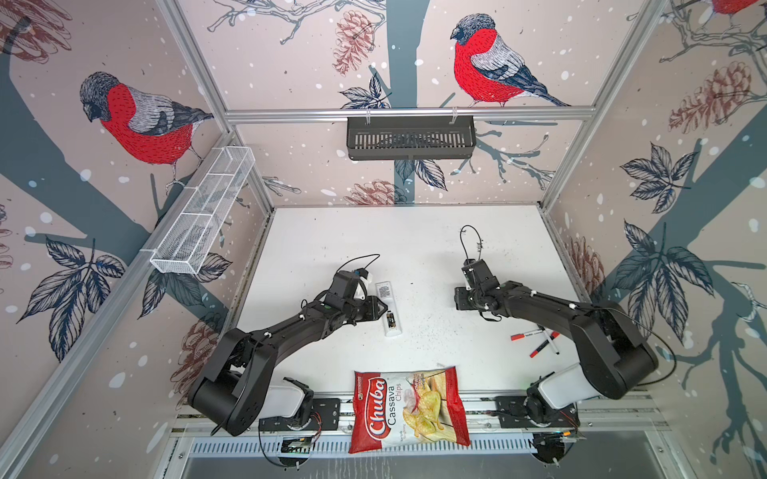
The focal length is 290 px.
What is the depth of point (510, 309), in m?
0.638
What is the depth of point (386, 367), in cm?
82.8
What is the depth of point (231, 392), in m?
0.427
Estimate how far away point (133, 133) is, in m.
0.656
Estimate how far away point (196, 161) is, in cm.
87.7
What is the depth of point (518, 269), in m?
1.040
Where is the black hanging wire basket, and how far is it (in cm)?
(415, 137), 109.3 cm
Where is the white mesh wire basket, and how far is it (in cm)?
(181, 250), 71.9 cm
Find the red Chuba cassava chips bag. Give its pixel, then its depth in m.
(392, 410), 0.711 m
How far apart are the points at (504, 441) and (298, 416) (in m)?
0.498
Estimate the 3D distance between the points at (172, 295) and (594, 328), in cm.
94.3
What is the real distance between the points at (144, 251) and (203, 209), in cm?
19.4
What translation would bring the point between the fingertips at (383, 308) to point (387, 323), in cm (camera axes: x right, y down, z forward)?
1.2, 4.7, 0.3
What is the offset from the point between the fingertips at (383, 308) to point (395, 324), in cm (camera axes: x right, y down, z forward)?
3.7, 5.0, 0.4
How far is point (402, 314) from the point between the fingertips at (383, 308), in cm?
7.9
